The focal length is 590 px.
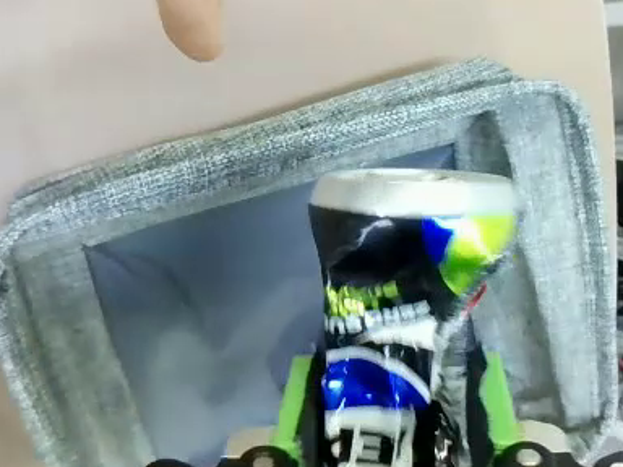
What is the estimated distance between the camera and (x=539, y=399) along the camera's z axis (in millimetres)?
354

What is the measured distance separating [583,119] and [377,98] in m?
0.105

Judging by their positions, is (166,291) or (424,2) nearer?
(166,291)

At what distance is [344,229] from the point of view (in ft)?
0.408

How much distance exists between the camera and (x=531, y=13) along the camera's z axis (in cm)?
34.9

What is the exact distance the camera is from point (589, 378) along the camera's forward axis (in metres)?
0.315

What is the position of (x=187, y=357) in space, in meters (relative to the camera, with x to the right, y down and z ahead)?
(-0.064, 0.063, 0.292)

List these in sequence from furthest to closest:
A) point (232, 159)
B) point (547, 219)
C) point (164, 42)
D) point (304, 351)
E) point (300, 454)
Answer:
point (304, 351) → point (547, 219) → point (164, 42) → point (232, 159) → point (300, 454)

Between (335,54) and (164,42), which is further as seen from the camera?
(335,54)

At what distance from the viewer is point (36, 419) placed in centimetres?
20.0

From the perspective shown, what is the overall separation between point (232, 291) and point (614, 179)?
301 mm

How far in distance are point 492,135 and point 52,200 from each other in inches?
8.71

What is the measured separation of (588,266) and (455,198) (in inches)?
8.60

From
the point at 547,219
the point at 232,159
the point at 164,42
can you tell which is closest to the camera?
the point at 232,159

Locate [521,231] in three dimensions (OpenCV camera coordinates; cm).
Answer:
(11.1, -0.1, 29.8)

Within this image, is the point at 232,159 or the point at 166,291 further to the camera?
the point at 166,291

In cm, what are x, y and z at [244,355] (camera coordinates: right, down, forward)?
(-3.6, 6.4, 30.4)

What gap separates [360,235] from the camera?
0.122 meters

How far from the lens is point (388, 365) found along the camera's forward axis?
123 millimetres

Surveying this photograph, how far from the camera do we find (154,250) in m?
0.274

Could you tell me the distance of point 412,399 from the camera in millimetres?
122

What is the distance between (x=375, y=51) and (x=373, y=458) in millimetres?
241

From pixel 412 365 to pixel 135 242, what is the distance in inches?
7.15
